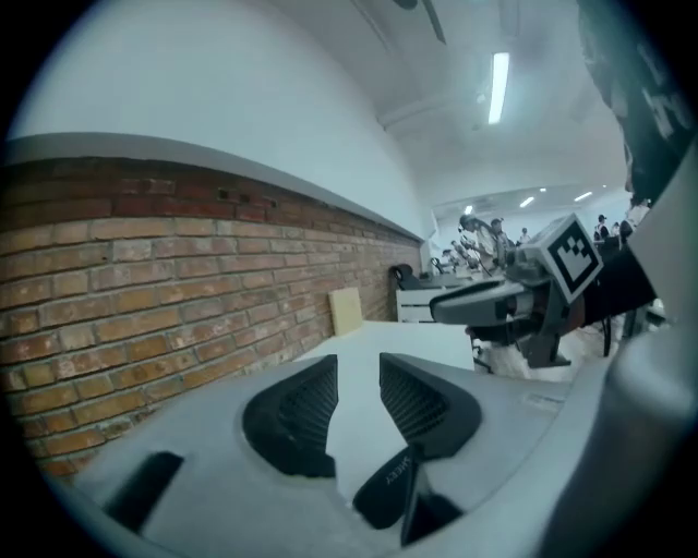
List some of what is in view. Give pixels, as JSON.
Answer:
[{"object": "glasses case", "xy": [392, 489]}]

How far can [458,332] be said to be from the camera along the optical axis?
60.3 cm

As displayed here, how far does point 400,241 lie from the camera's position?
2.00m

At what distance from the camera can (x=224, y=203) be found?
41.3cm

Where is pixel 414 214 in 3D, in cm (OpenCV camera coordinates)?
(91.4, -93.0, 228.8)

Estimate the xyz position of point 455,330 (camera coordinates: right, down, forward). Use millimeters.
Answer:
(438, 235, 626)

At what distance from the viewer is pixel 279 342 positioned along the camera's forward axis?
1.792 feet

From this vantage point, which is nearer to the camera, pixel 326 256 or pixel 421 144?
pixel 326 256

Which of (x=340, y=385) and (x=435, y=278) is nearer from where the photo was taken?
(x=340, y=385)

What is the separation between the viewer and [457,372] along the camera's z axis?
70 mm

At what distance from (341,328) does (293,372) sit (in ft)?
2.38

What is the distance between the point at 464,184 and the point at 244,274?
3547mm

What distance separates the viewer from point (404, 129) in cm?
195.4

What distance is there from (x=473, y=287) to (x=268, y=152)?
61.8 centimetres

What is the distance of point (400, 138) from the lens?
7.175 feet

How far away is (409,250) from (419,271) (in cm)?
68.6

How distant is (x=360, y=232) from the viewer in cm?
113.1

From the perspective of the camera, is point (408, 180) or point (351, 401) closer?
point (351, 401)
